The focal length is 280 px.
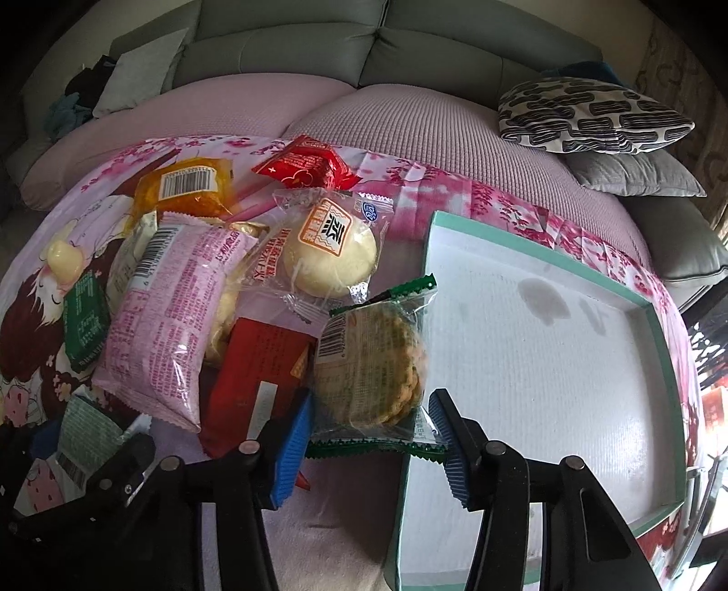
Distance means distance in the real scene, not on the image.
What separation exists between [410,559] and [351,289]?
5.98 inches

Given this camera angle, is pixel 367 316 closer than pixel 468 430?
No

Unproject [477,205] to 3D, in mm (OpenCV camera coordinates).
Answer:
(112, -120, 259)

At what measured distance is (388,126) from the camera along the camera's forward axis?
1.126ft

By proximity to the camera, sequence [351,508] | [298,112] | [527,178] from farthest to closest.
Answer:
[298,112] → [527,178] → [351,508]

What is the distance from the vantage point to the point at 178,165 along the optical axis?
0.535ft

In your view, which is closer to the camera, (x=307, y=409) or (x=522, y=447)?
(x=307, y=409)

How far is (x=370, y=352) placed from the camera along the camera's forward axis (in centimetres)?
11.1

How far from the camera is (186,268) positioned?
10.3cm

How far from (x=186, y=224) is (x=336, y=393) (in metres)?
0.11

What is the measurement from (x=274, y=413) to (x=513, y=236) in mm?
206

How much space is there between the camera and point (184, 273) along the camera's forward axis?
0.10m

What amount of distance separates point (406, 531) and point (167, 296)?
15.5 centimetres

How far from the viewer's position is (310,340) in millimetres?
137

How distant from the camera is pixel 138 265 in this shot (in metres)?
0.10

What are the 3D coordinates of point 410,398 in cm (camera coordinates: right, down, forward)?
(1.5, 2.9, 10.0)

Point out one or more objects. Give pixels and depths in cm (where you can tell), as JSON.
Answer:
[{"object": "patterned cushion", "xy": [591, 114]}, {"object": "small red packet", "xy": [309, 168], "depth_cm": 19.5}, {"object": "white tray", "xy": [546, 364], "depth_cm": 17.0}, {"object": "clear-wrapped round cracker", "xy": [371, 364]}, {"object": "wrapped bun", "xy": [332, 246], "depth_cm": 14.3}]

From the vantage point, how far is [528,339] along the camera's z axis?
17.9 centimetres
